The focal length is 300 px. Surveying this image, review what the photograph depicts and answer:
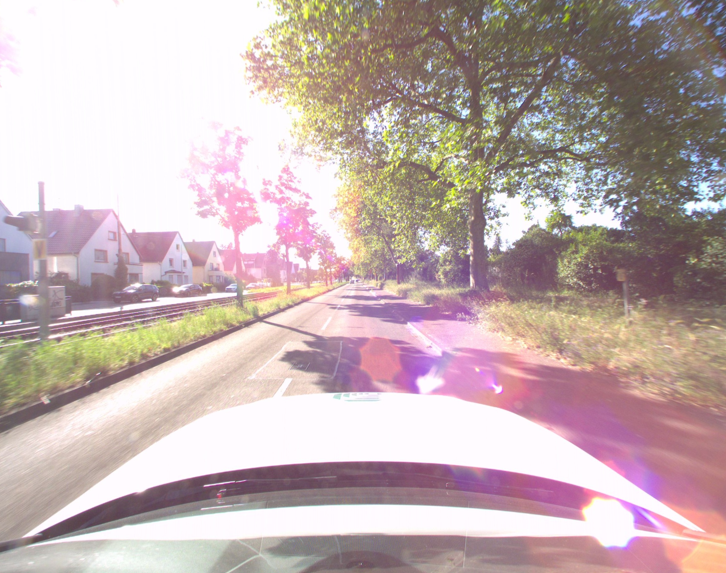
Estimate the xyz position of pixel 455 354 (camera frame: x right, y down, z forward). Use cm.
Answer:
(171, 124, 573)

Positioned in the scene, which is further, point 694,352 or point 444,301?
point 444,301

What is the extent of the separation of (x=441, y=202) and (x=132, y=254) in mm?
47220

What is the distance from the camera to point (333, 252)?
6267 centimetres

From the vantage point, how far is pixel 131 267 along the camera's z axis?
38.1 metres

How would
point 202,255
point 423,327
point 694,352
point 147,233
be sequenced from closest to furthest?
point 694,352 < point 423,327 < point 147,233 < point 202,255

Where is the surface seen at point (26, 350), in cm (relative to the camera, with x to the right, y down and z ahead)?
(-500, 94, 433)

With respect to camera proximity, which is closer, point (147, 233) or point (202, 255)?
point (147, 233)

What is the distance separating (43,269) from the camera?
31946 mm

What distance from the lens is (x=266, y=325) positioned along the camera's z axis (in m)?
10.2

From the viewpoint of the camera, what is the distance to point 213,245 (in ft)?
209

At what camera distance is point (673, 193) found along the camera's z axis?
32.7ft

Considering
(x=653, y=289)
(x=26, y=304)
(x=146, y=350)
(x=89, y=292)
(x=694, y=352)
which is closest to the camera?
(x=694, y=352)

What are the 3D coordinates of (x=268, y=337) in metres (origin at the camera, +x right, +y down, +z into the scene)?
(-2.55, 1.34, 8.08)

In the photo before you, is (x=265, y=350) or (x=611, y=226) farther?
(x=611, y=226)

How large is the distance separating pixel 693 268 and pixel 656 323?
7.09 metres

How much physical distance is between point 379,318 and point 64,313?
15217 millimetres

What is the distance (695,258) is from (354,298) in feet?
57.4

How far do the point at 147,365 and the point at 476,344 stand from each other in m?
6.32

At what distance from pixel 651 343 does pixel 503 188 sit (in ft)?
11.6

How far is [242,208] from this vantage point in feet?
39.7

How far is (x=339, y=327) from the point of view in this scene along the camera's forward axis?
9.42 m

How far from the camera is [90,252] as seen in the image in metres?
33.5
